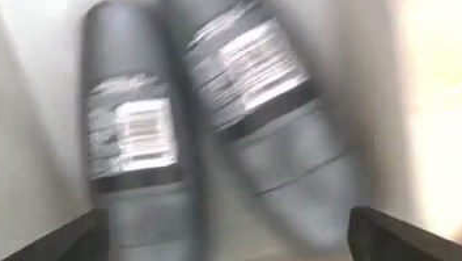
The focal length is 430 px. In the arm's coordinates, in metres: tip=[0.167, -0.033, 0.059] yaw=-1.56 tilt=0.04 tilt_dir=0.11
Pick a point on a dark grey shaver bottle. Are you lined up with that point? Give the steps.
Dark grey shaver bottle: pixel (289, 155)
Where the gripper would land: (224, 159)
Gap right in the image ≈ 0.022 m
Gap up in the image ≈ 0.004 m
Image right, in the arm's axes = (cos(yaw), sin(yaw)) = (cos(-1.56), sin(-1.56)) = (0.011, -1.000)
Image up, in the arm's axes = (-sin(yaw), cos(yaw)) = (1.000, 0.011)
Move = gap right × image right + gap up × image up = 0.022 × (0.011, -1.000) + 0.004 × (1.000, 0.011) = (0.004, -0.022) m
Target = tip + move = (0.167, -0.033) + (0.004, -0.022) = (0.171, -0.055) m
Distance to move = √(0.004² + (-0.022)²) = 0.022 m
Lined up (within 0.02 m)? 0.022 ≥ 0.02, so no
